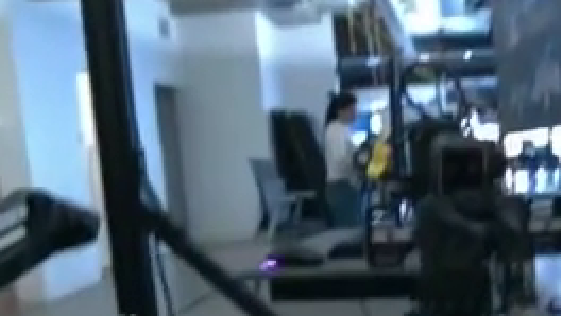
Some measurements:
The camera sees pixel (387,28) at a depth of 16.5 feet.
The camera sees pixel (530,81) at a depth of 4.3 feet.
The camera sees pixel (77,79) at a depth of 17.8 feet.
